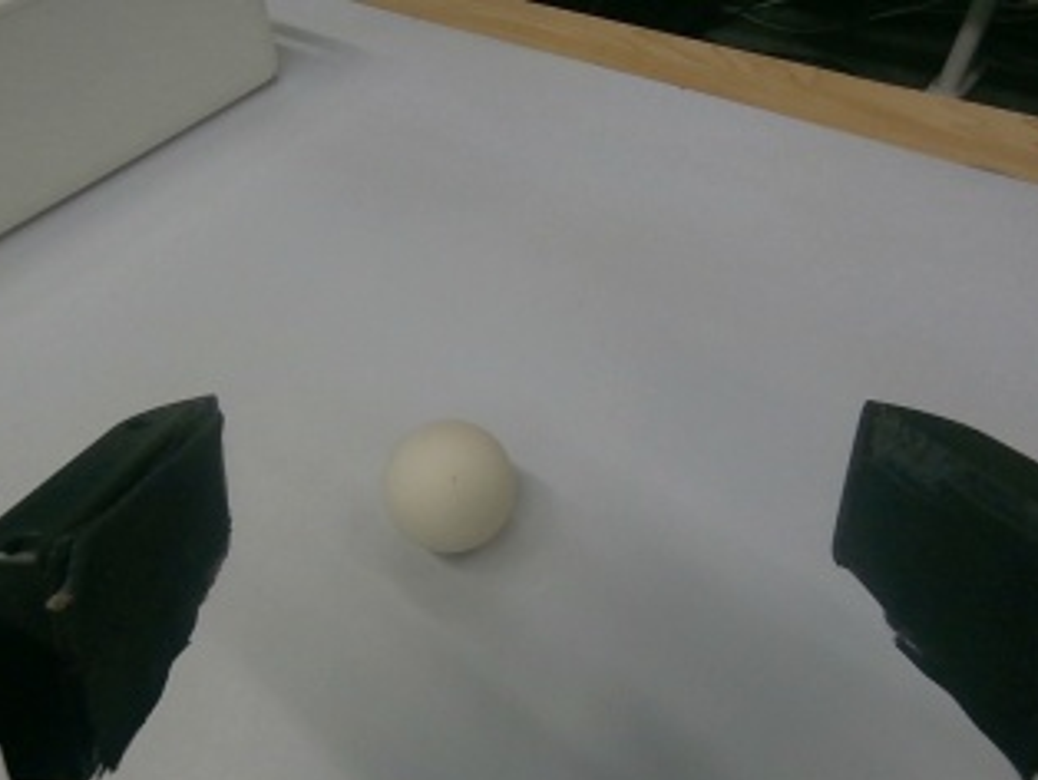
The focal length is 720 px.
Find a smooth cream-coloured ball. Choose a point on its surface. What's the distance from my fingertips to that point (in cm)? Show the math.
Where the fingertips would meet: pixel (515, 437), depth ≈ 11.2 cm
Smooth cream-coloured ball: pixel (451, 477), depth ≈ 20.2 cm
Forward = object depth - fingertip depth = 20.2 - 11.2 = 9.0 cm
Right of the fingertips ≈ -1.1 cm
Down from the fingertips ≈ 1.6 cm
Distance = √(forward² + right² + down²) = √(9.0² + (-1.1)² + 1.6²) = 9.2 cm
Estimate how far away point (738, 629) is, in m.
0.204
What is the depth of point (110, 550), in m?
0.066
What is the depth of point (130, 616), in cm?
6.9
